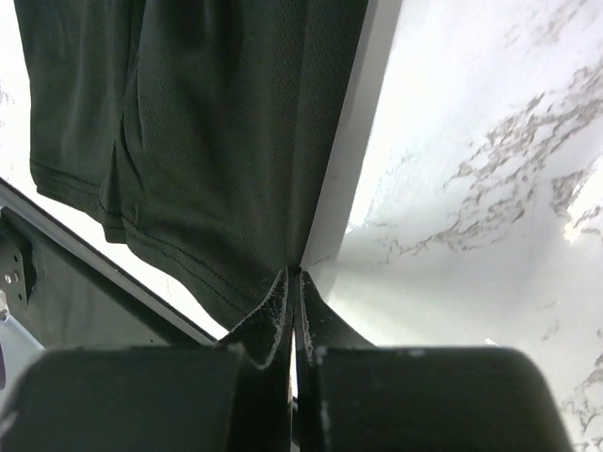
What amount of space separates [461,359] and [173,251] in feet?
0.57

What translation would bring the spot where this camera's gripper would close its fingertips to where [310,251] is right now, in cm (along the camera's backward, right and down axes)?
(-0.7, 0.6, -1.0)

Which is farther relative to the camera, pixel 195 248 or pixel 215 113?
pixel 195 248

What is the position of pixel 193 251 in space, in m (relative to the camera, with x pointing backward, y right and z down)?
(-0.180, -0.052, 0.012)

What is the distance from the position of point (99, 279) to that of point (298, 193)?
0.19 meters

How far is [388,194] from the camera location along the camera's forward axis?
0.13m

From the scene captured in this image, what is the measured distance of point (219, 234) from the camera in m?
0.17

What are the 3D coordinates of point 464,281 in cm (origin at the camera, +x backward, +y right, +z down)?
(-12.5, 5.6, 1.8)

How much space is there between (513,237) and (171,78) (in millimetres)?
138

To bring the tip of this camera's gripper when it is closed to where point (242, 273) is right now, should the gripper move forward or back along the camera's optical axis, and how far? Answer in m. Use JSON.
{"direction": "forward", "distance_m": 0.023}

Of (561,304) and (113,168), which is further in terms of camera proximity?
(113,168)

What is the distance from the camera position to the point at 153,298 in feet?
0.76

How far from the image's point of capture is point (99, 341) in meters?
0.28

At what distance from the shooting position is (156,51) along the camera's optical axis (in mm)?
146

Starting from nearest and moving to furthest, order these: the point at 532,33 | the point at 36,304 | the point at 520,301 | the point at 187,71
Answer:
the point at 532,33, the point at 520,301, the point at 187,71, the point at 36,304

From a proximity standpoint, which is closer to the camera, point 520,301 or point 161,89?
point 520,301

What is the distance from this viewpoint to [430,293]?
0.13 m

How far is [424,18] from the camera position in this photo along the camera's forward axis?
0.359 ft

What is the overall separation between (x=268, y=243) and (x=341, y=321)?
7.3 centimetres

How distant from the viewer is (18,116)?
0.845ft

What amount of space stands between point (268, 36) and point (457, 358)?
0.13m

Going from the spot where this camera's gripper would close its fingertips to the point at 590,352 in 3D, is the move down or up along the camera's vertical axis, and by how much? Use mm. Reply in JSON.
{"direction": "down", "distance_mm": 18}

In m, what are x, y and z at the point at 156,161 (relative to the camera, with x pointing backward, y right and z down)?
(-0.166, -0.064, -0.030)

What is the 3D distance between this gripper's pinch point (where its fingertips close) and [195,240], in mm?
59

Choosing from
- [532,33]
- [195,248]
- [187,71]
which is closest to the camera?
[532,33]

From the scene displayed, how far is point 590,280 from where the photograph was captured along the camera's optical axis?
10.6 cm

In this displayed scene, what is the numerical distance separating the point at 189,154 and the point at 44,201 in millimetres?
179
